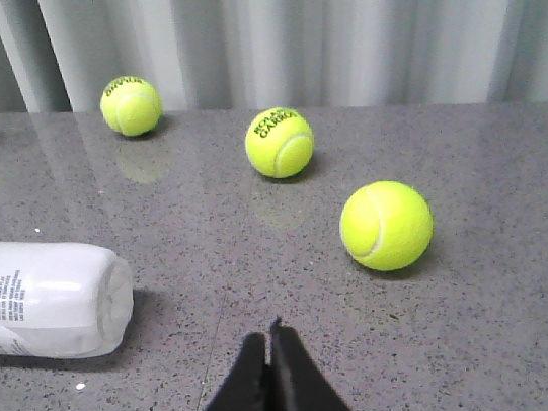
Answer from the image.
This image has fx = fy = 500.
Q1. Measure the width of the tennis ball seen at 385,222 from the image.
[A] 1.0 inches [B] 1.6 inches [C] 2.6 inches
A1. [C]

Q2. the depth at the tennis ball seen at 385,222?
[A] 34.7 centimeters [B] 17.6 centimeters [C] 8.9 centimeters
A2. [A]

